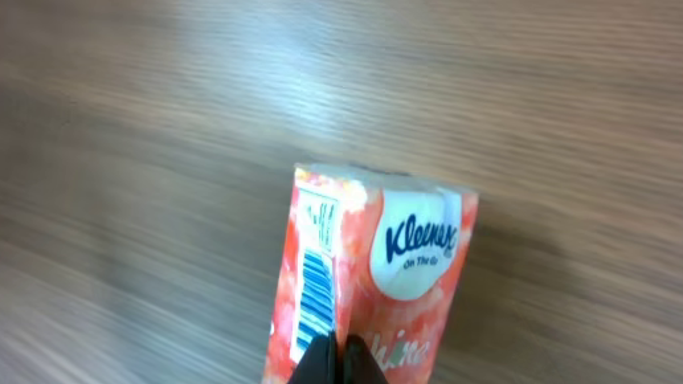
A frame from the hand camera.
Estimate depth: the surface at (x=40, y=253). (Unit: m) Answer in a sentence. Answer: I'd estimate 0.245 metres.
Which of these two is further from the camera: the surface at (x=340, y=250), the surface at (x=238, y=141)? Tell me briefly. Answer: Looks like the surface at (x=238, y=141).
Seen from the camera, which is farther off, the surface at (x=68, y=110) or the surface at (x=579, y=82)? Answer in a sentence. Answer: The surface at (x=68, y=110), it's more distant.
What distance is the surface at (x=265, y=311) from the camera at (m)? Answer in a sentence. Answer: It's roughly 0.185 metres from the lens.
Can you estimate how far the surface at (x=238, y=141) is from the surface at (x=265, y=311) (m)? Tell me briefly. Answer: Just about 0.077 metres.
